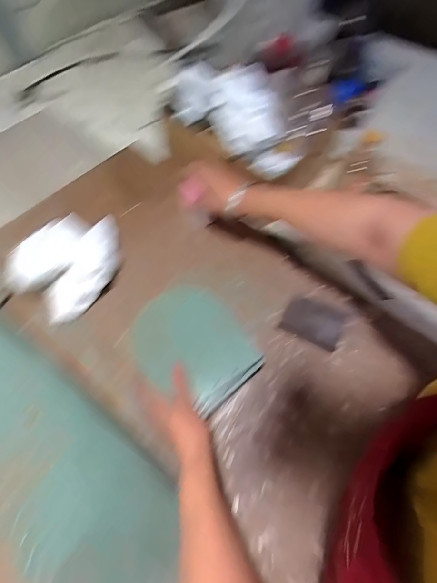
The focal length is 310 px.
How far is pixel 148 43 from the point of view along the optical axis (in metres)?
0.98

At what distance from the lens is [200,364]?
485 millimetres

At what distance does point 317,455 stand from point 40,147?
0.91 m

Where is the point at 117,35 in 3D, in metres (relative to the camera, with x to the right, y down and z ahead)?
(-0.326, -0.823, 0.992)

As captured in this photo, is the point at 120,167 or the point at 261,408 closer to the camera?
the point at 261,408

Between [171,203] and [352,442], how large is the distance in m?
0.60

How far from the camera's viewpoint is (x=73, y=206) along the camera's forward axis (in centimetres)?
77.4

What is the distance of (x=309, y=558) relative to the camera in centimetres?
37.6

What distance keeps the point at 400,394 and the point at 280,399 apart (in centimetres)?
17.9

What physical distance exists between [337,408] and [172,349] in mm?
264

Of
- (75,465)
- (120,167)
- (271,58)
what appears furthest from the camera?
(271,58)

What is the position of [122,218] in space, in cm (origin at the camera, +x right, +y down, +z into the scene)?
(-24.0, -18.2, 77.1)

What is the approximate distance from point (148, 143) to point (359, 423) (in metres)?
0.75

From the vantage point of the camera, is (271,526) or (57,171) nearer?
(271,526)

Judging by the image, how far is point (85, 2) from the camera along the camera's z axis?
112.9 cm

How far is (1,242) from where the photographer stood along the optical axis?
2.470 feet

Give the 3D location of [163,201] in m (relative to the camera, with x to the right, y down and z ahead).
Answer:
(-0.132, -0.216, 0.738)

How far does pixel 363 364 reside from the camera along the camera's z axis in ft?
1.60

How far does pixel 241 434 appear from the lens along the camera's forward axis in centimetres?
45.0

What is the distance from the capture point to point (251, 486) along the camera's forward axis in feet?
1.37

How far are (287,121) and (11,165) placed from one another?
0.68 metres

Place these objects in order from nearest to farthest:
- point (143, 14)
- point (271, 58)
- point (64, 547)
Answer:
1. point (64, 547)
2. point (271, 58)
3. point (143, 14)
